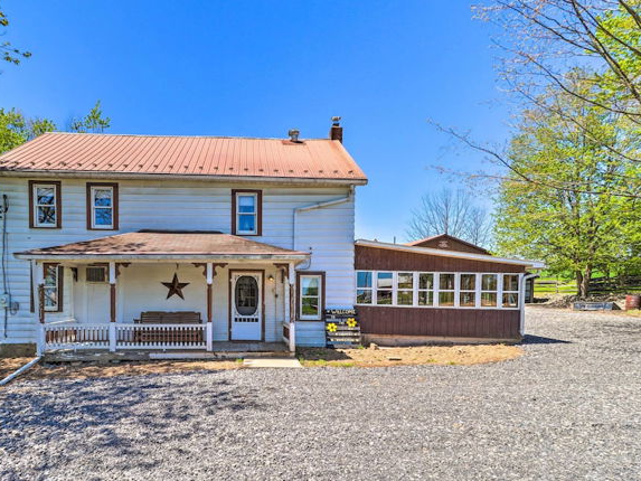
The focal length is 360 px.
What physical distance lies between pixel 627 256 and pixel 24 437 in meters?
30.2

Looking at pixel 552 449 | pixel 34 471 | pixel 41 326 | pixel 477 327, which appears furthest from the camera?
pixel 477 327

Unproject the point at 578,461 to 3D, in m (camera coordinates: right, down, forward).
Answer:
(3.15, 2.70, 4.64)

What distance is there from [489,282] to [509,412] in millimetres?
7177

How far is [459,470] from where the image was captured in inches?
170

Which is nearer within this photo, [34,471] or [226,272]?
[34,471]

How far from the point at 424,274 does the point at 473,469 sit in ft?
28.2

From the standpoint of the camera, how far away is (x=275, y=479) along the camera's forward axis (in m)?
4.05

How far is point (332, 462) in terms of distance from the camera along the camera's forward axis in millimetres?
4425

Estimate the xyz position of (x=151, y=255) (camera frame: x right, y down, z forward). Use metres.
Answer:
(-4.38, 0.39, 9.17)

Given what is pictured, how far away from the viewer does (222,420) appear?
224 inches

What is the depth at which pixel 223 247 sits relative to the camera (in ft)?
33.1

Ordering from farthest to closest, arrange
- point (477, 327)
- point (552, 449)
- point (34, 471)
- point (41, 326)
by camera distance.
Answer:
point (477, 327), point (41, 326), point (552, 449), point (34, 471)

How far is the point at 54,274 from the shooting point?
1094 cm

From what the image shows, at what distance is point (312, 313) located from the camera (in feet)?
39.1

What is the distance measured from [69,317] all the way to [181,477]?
9.25 metres

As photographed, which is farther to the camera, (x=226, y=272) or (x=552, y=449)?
(x=226, y=272)

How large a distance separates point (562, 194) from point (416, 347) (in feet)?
64.8

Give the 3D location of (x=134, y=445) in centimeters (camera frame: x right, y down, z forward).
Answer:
(-252, 277, 479)

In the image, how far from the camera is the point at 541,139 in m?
24.3

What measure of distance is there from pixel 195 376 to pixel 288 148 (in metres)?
9.35

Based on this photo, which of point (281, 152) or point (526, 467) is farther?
point (281, 152)

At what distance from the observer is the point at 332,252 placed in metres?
12.0
